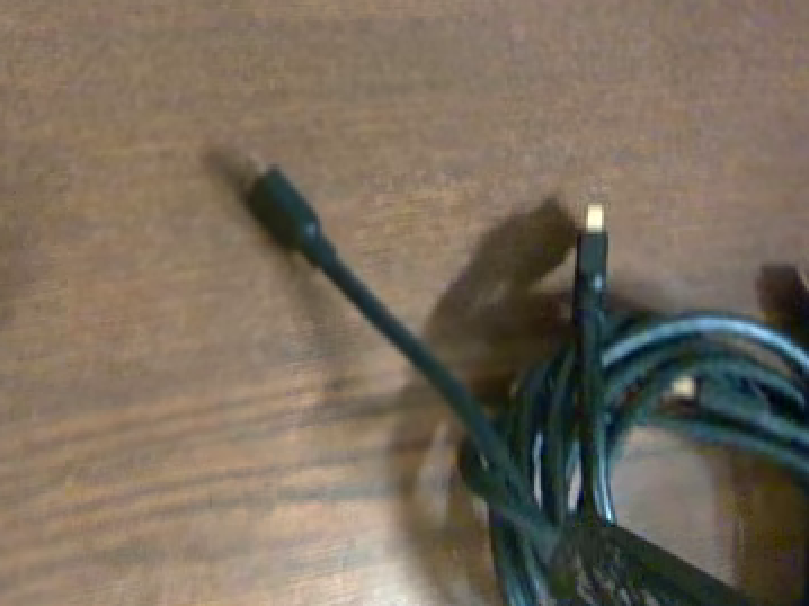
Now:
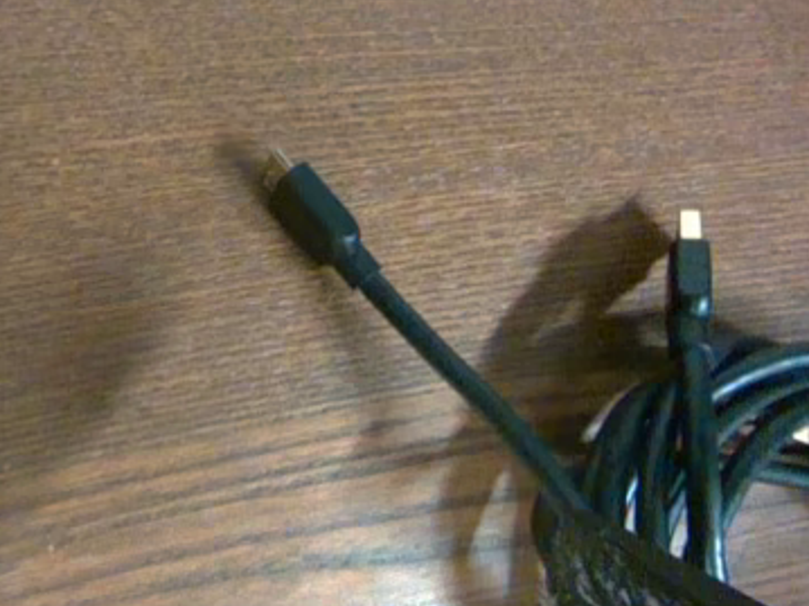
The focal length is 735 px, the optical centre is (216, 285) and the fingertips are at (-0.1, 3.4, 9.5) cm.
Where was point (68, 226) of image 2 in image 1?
[84, 219]
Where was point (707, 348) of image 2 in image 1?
[602, 319]
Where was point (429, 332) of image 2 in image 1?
[381, 309]
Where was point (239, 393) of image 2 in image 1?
[224, 355]
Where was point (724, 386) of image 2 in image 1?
[612, 351]
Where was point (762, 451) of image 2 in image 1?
[644, 403]
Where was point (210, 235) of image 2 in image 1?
[200, 227]
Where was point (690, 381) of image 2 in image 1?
[586, 347]
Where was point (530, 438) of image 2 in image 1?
[464, 396]
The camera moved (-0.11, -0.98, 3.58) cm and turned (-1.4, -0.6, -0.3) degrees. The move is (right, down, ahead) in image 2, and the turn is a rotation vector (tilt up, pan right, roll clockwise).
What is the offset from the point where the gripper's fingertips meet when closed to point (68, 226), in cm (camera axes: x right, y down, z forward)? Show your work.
In image 1: (84, 219)
Lens distortion: small
With the camera's turn undone = (84, 219) rotated by (1.4, 0.6, 0.3) degrees = (92, 200)
Disparity in y = 200 − 226 = -26 px
Pixels from centre = 200 − 285 = -85 px
Depth = (focal length × move down − pixels from centre × move ahead) / disparity = (735 × (-0.98) − (-85) × 3.58) / (-26) = (-720.3 − (-304.3)) / (-26) = -416 / (-26) = 16.0 cm
Right of the camera = (x − centre x) × depth / focal length = (68 − 216) × 16.0 / 735 = -3.2 cm
Down from the camera = (y − centre y) × depth / focal length = (226 − 285) × 16.0 / 735 = -1.3 cm
Offset = (right, down, depth) − fingertips = (-3.2, -1.3, 16.0) − (-0.1, 3.4, 9.5) = (-3.1, -4.7, 6.5) cm
Between the fingers? no
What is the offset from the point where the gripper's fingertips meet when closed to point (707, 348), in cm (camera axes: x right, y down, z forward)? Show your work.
In image 1: (602, 319)
Lens distortion: small
With the camera's turn undone = (602, 319) rotated by (1.4, 0.6, 0.3) degrees = (611, 303)
Disparity in x = 611 − 707 = -96 px
Pixels from centre = 611 − 216 = 395 px
Depth = (focal length × move right − pixels from centre × move ahead) / disparity = (735 × (-0.11) − 395 × 3.58) / (-96) = (-80.85 − 1414.1) / (-96) = -1494.95 / (-96) = 15.6 cm
Right of the camera = (x − centre x) × depth / focal length = (707 − 216) × 15.6 / 735 = 10.4 cm
Down from the camera = (y − centre y) × depth / focal length = (348 − 285) × 15.6 / 735 = 1.3 cm
Offset = (right, down, depth) − fingertips = (10.4, 1.3, 15.6) − (-0.1, 3.4, 9.5) = (10.5, -2.1, 6.1) cm
Between the fingers? no
